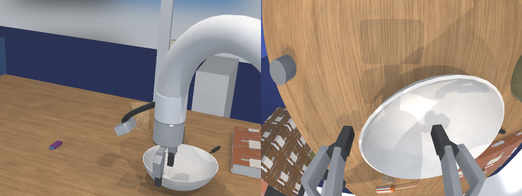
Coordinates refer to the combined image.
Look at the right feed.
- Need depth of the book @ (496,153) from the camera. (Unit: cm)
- 21.4 cm
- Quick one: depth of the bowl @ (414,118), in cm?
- 17.4 cm
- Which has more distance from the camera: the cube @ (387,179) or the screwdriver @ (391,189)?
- the screwdriver
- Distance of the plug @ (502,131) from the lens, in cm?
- 19.9 cm
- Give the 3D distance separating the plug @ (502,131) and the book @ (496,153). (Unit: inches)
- 2.8 in
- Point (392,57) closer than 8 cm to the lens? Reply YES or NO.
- NO
